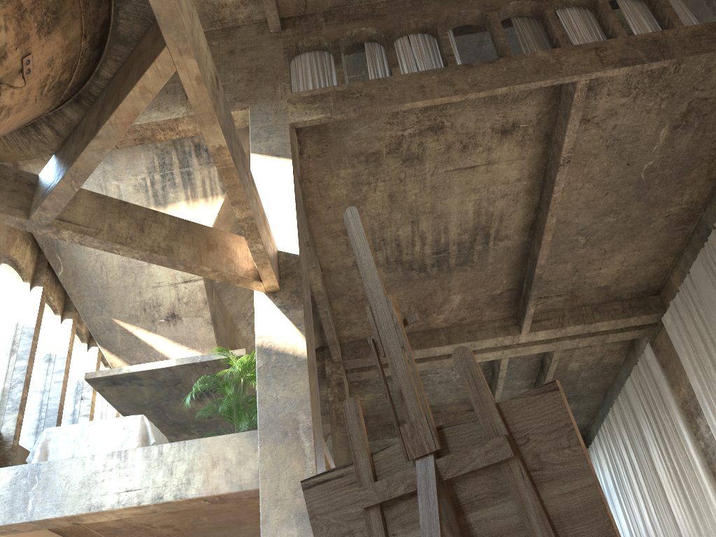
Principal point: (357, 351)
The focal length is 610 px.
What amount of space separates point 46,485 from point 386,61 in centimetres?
820

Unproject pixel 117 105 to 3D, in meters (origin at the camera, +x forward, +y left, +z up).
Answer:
(5.27, 2.07, 2.11)

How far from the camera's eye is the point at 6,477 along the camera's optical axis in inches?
283

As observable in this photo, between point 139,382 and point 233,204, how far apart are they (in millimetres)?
4844

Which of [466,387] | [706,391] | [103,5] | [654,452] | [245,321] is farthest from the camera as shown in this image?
[654,452]

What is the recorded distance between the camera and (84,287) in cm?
1023

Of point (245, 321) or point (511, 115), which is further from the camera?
point (245, 321)

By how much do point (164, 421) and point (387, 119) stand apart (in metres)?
6.68

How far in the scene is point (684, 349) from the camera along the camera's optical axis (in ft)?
46.8

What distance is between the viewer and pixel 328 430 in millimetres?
18995

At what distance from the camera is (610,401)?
65.8ft

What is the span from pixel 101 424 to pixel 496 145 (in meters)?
7.86

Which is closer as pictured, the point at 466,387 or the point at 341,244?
the point at 466,387

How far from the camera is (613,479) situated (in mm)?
20388

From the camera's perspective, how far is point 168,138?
9924 mm

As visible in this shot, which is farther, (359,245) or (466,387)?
(359,245)

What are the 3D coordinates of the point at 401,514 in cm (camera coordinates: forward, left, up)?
(139, -10, -37)

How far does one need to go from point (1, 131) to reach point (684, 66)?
988 centimetres

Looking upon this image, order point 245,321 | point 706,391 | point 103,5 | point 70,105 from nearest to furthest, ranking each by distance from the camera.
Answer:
point 103,5, point 70,105, point 245,321, point 706,391

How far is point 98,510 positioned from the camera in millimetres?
6862

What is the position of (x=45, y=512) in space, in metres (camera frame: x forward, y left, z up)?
(6.92, 3.52, -1.82)

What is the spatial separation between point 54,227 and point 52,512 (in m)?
3.15

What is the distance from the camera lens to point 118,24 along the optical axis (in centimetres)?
529
